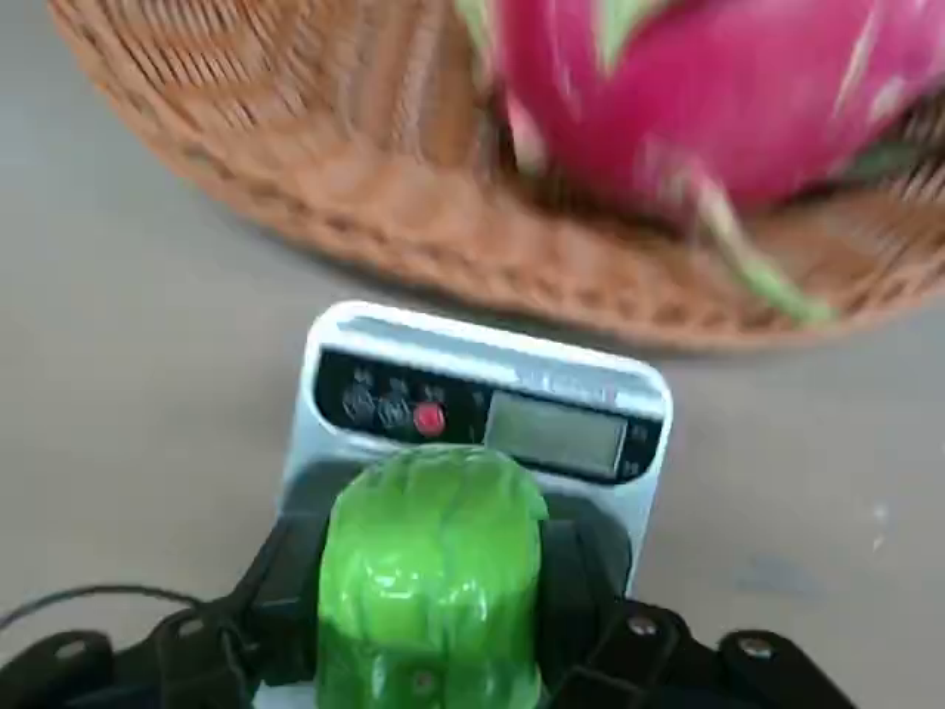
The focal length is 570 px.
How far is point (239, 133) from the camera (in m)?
0.192
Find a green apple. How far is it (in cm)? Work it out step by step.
Pixel: (430, 567)
Endpoints: (320, 575), (540, 579)
Apparent span = √((540 - 320)² + (579 - 575)²) = 220 px
Physical span ≈ 4.3 cm
Distance = focal length × physical span / apparent span = 570 × 4.3 / 220 = 11.1 cm
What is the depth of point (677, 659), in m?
0.089
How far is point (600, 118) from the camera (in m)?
0.144
